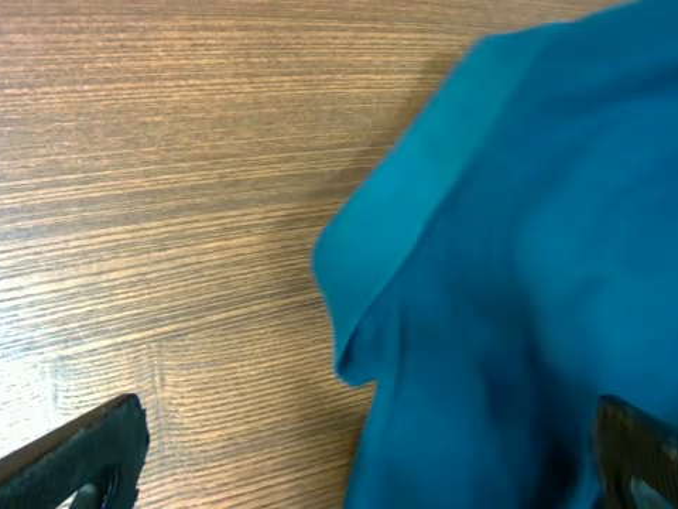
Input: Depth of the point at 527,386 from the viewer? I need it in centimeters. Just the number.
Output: 21.1
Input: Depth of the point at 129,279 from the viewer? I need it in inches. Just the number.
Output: 7.5
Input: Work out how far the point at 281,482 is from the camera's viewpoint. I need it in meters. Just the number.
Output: 0.182
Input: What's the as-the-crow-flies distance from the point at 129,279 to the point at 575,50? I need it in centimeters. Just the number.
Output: 25.7
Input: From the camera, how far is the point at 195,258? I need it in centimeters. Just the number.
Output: 19.7
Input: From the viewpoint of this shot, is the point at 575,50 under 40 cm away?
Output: yes
